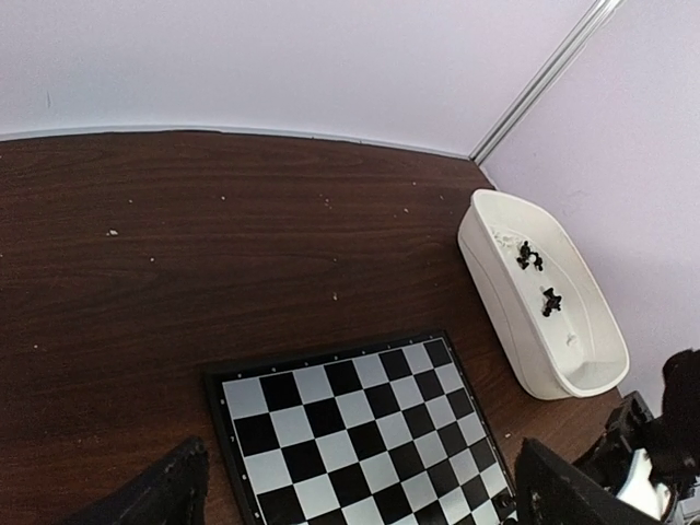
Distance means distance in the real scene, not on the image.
[INFO] Euclidean the spot at (602, 464)–the spot at (486, 288): 31.7 cm
[INFO] lens-to-spot at (456, 71) distance: 60.4 cm
[INFO] the spot at (452, 337) observed depth: 45.2 cm
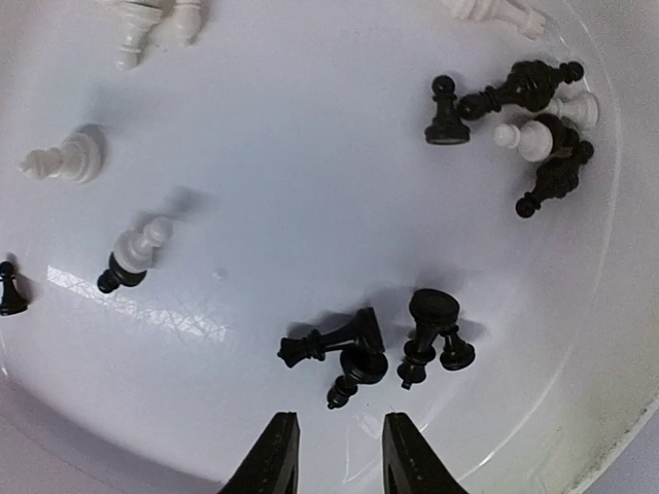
[INFO] Euclidean the spot at (248, 127)–the spot at (57, 226): 9.1 cm
[INFO] lens-to-spot at (484, 40) distance: 10.6 cm
[INFO] the spot at (123, 336) observed depth: 13.0 cm
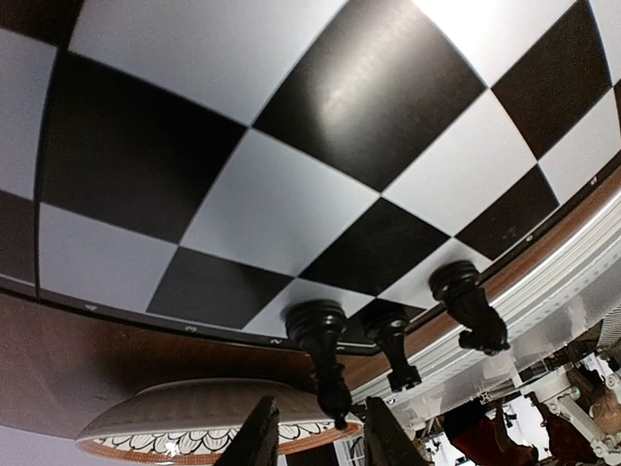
[INFO] Euclidean the spot at (528, 240)–the spot at (76, 276): 13.8 cm
[INFO] lens-to-spot at (97, 373) distance: 14.4 cm
[INFO] the spot at (211, 364) observed depth: 15.7 cm
